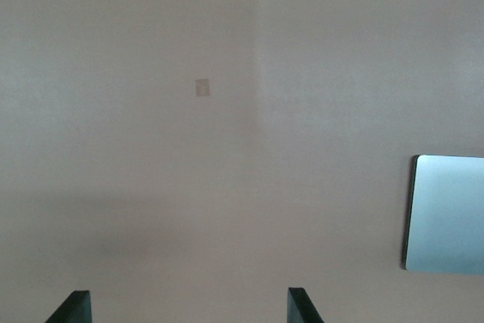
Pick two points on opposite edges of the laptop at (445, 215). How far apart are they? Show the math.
Actual span ≈ 20.9 cm
Opposite edges: (443, 272), (449, 156)
Span in pixels = √((449 − 443)² + (272 − 156)²) = 116 px
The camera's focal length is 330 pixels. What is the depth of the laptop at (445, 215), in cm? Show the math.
Distance = focal length × actual span / span in pixels = 330 × 20.9 / 116 = 59.5 cm
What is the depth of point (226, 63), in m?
0.572
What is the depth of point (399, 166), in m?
0.582
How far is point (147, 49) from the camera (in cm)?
57.4
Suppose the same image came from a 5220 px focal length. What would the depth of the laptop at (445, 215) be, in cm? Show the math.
Distance = focal length × actual span / span in pixels = 5220 × 20.9 / 116 = 940.5 cm
